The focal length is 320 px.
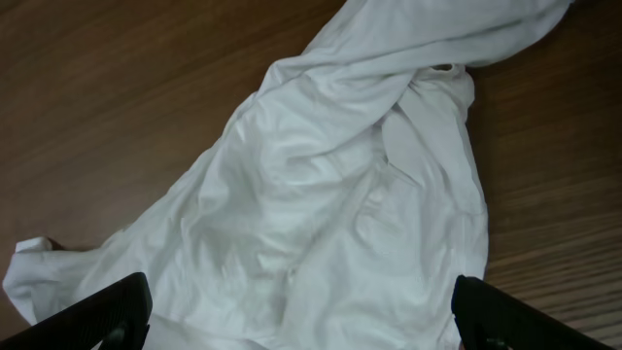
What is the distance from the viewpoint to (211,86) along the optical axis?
1.097ft

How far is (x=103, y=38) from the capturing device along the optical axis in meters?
0.389

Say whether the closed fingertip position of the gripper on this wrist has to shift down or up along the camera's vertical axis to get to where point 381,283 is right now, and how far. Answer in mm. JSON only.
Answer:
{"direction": "down", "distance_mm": 53}

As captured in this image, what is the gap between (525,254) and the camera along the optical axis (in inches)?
9.25

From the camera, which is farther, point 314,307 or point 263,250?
point 263,250

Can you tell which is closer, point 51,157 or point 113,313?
point 113,313

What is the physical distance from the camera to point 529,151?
247 mm

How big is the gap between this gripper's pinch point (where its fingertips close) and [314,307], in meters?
0.182

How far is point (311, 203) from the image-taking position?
10.92 inches

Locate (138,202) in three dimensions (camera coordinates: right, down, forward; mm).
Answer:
(-179, 30, 331)

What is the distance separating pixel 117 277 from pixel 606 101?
1.472 ft

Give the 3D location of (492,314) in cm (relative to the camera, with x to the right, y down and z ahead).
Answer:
(4.5, 3.4, 7.6)

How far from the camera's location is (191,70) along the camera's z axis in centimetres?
34.5

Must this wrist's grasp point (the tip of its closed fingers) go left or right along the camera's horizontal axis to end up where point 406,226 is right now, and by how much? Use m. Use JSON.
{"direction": "right", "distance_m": 0.079}

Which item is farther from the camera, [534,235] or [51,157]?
[51,157]

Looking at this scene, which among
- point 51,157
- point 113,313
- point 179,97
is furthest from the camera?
point 51,157

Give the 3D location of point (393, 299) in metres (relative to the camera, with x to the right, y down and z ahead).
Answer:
(0.067, 0.100, 0.248)

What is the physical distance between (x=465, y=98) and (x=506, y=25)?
2.53 inches

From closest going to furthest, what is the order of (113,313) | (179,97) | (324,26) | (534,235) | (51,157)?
1. (113,313)
2. (534,235)
3. (324,26)
4. (179,97)
5. (51,157)

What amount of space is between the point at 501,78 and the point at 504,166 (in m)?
0.076

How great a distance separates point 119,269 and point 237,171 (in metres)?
0.155

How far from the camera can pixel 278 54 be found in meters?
0.321

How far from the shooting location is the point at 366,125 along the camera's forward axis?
0.265 m

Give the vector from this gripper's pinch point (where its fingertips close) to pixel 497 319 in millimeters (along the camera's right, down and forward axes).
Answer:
(45, 0, -20)

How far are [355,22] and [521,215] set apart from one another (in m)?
0.203

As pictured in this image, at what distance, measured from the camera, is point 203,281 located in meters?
0.287

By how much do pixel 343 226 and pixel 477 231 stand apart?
10.2cm
